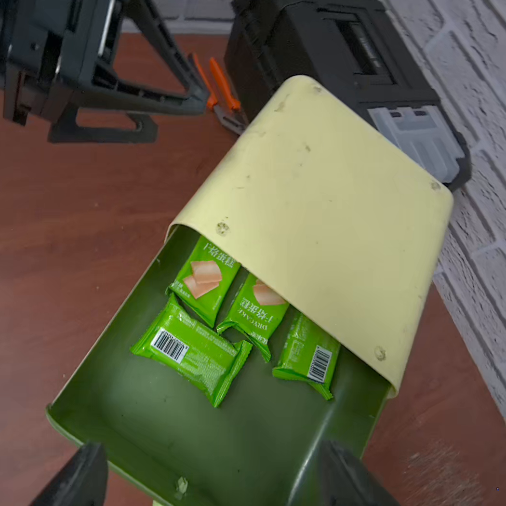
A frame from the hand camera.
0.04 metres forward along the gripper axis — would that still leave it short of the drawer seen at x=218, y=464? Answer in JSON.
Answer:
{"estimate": true}
